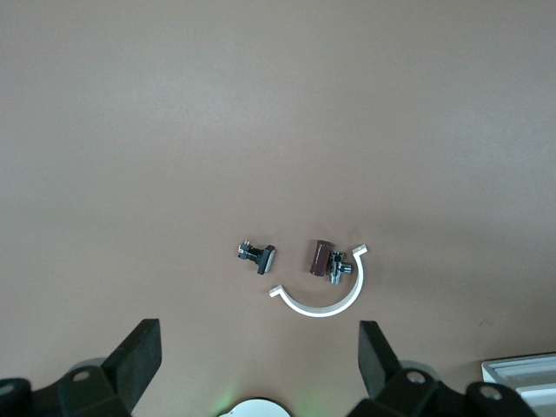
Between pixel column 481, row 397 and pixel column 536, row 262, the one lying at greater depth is pixel column 536, row 262.
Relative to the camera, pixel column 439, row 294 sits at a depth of 62.6 cm.
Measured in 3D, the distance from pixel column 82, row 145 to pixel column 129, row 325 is 36.9 cm.
